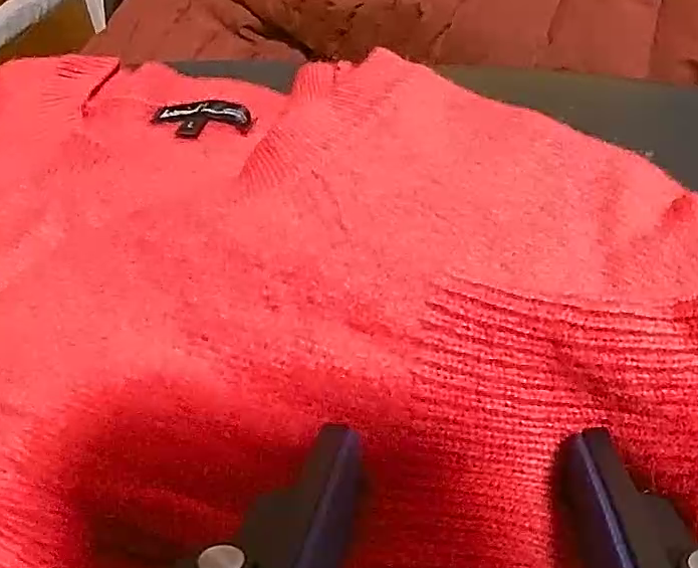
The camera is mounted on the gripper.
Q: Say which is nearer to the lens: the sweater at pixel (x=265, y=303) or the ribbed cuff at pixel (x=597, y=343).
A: ribbed cuff
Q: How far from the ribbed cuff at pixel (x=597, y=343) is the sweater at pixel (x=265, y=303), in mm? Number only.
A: 82
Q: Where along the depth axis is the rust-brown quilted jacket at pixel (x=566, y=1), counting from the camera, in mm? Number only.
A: 367
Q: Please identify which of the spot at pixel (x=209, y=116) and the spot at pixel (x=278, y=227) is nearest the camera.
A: spot at pixel (x=278, y=227)
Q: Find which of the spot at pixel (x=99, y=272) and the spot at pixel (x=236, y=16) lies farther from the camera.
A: spot at pixel (x=236, y=16)
